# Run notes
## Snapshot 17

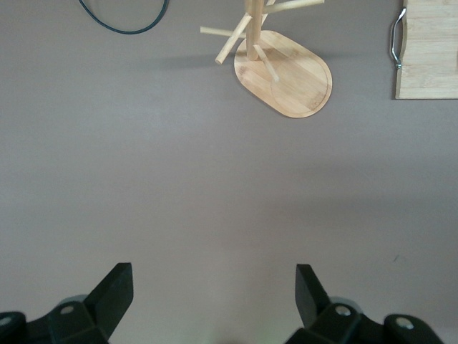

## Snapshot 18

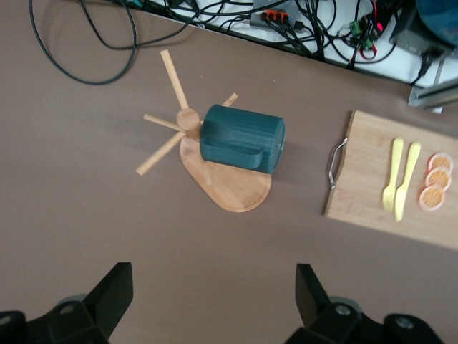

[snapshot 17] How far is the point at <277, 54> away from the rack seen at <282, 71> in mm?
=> 37 mm
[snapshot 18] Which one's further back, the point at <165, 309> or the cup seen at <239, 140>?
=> the point at <165, 309>
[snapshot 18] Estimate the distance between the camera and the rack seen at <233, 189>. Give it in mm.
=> 595 mm
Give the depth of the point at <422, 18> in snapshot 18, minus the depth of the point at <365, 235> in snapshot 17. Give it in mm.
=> -105 mm
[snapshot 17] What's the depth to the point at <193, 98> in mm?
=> 613 mm
